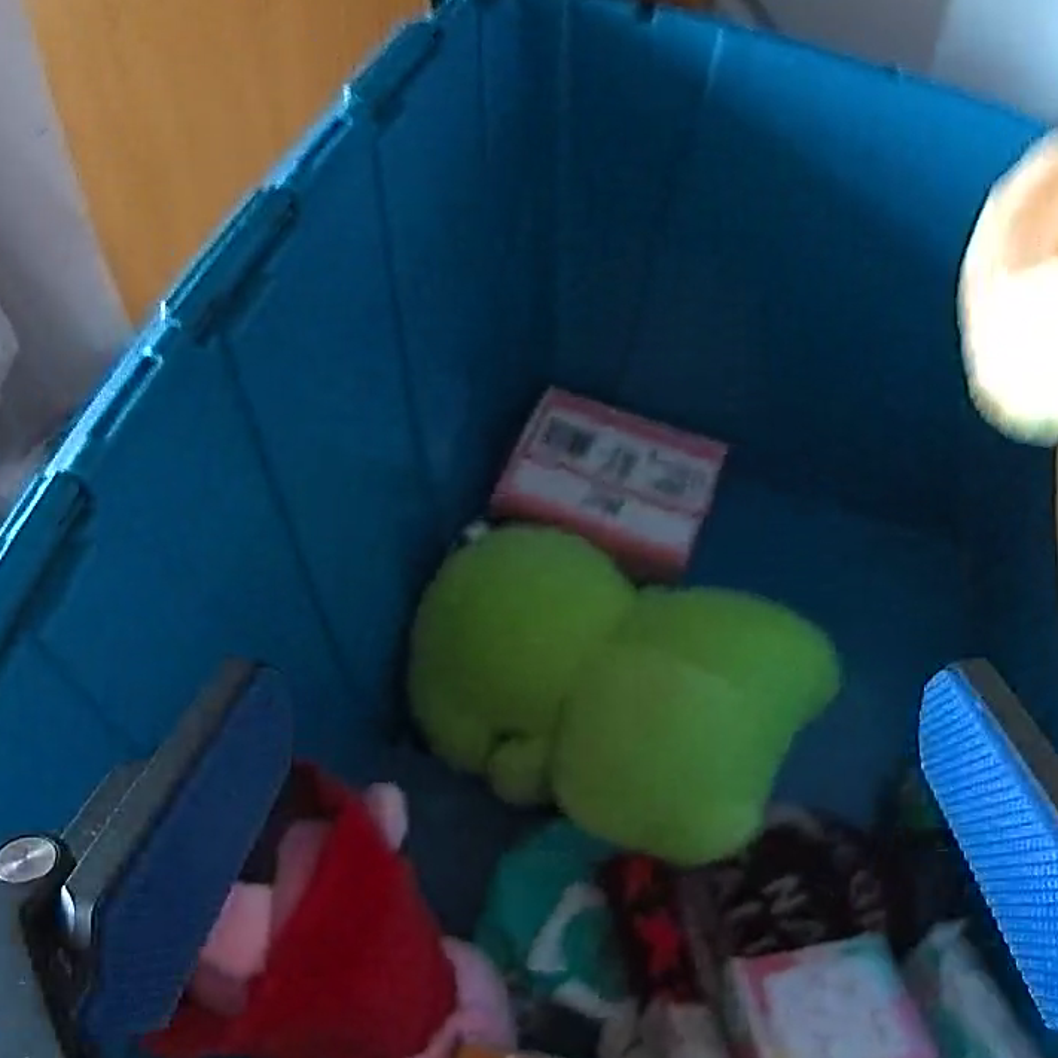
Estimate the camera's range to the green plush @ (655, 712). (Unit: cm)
39.1 cm.
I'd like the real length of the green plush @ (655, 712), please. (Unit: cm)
18.4 cm.
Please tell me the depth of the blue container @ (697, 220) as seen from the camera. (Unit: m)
0.456 m.
